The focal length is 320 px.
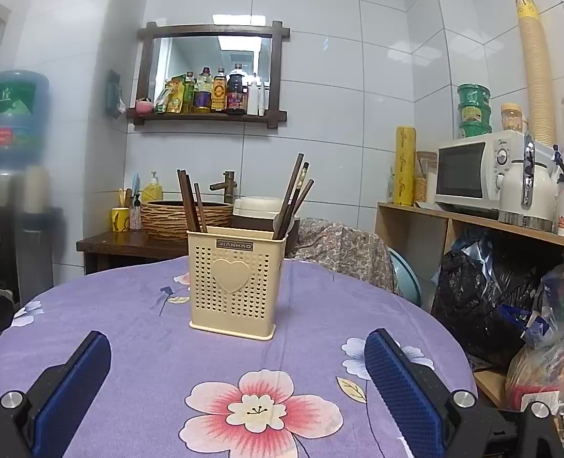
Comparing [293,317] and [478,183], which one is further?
[478,183]

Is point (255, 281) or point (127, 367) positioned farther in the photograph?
point (255, 281)

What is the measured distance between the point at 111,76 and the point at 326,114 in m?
1.020

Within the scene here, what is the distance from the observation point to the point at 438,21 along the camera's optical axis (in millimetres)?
1154

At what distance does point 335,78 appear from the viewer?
1475 mm

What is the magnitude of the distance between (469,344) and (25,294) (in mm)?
1458

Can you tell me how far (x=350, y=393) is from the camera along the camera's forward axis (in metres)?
0.334

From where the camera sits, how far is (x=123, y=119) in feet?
4.390

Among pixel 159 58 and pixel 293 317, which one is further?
pixel 159 58

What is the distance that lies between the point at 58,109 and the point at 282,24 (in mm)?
1161

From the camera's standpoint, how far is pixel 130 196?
1.390 m

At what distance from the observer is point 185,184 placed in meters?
0.437

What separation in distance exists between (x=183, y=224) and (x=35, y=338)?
0.756 meters

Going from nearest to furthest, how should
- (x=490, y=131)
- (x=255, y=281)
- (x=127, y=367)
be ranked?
(x=127, y=367) → (x=255, y=281) → (x=490, y=131)

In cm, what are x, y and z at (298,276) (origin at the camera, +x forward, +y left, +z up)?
(78.4, -4.3, -11.7)

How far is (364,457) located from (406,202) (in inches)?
49.93

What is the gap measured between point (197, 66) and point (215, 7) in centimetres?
37.8

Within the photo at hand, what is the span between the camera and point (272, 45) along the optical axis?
4.568 ft

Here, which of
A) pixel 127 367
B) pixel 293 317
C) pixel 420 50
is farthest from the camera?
pixel 420 50

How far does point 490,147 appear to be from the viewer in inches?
32.34

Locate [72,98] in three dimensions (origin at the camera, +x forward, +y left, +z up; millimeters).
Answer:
(987, 813, 540)

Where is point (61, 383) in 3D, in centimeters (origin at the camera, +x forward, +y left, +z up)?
(6.6, 6.1, -4.4)

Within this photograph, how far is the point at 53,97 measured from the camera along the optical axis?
38.33 inches
